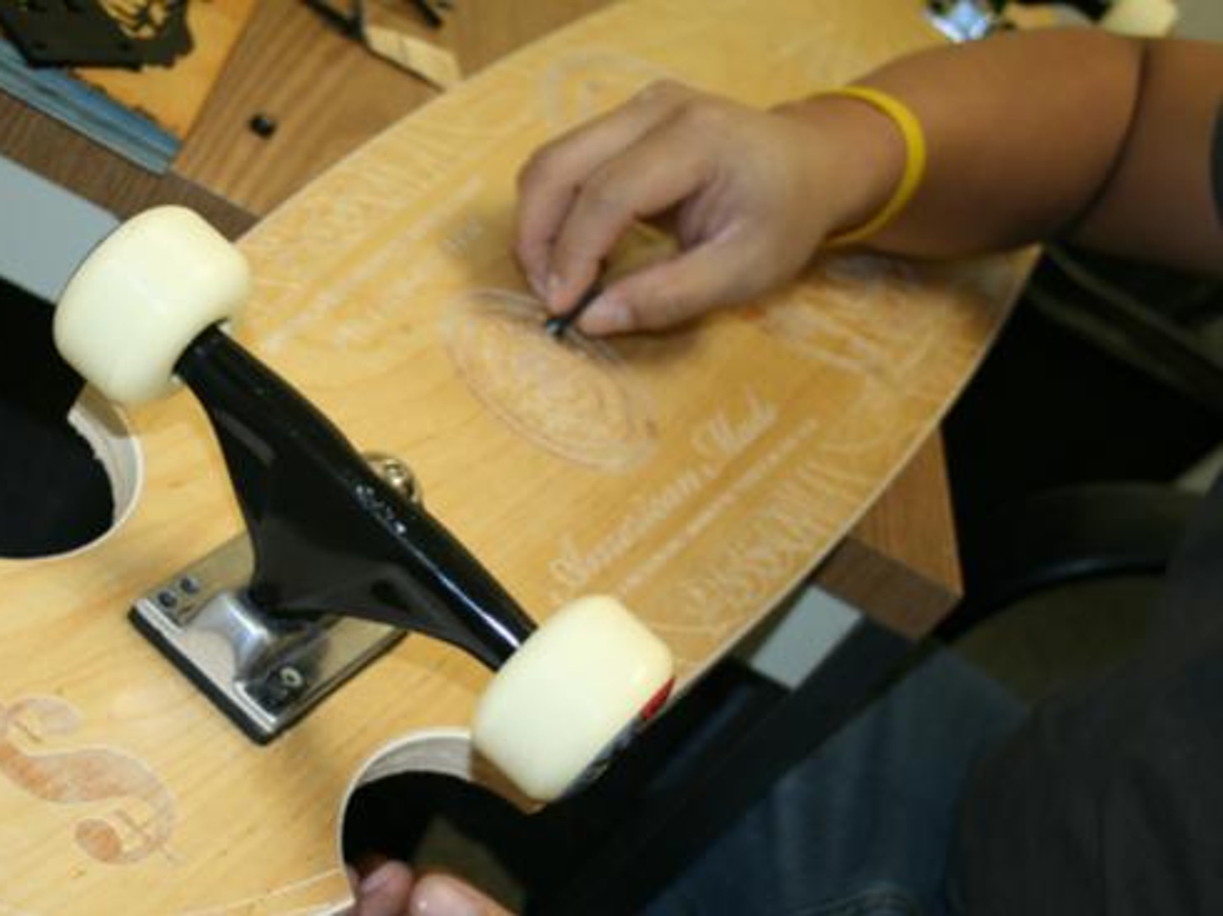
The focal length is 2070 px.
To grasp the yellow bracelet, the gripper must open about six centimetres.
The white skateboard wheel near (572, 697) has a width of four centimetres.
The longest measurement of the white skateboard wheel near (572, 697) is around six centimetres.
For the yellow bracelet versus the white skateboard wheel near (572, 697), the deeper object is the yellow bracelet.
